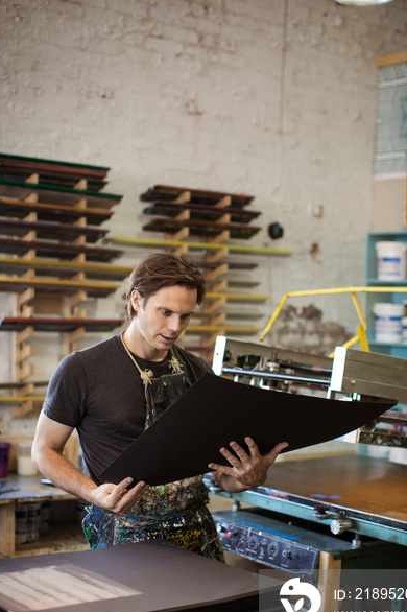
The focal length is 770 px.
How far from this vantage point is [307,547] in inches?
87.9

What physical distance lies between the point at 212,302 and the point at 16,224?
1358 millimetres

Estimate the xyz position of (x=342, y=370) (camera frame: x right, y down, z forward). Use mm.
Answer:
(393, 181, 2178)

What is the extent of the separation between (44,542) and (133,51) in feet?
8.74

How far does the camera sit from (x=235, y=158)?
190 inches

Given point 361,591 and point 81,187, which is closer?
point 361,591

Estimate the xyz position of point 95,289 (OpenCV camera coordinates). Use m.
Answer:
(-0.56, -0.08, 4.04)

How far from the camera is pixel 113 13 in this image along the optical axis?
430 centimetres

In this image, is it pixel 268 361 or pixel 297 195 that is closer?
pixel 268 361

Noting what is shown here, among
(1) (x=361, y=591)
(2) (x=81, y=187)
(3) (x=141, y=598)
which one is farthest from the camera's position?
(2) (x=81, y=187)

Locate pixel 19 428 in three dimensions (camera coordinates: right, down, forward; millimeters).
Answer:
(-949, 632, 3993)

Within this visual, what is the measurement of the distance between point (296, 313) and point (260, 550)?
2.84 meters

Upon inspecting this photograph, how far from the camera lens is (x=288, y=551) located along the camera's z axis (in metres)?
2.30

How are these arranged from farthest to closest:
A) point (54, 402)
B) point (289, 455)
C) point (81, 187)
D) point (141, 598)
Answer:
1. point (289, 455)
2. point (81, 187)
3. point (54, 402)
4. point (141, 598)

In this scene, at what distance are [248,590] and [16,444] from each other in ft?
9.23

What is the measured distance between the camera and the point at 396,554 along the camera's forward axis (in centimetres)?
239

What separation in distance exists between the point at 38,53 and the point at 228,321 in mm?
1879

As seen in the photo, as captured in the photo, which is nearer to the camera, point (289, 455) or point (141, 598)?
point (141, 598)

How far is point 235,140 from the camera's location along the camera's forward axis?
15.8ft

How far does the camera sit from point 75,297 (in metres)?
4.08

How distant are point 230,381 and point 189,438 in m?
0.19

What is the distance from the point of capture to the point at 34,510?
3.53 m

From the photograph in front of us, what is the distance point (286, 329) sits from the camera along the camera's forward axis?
16.6 ft
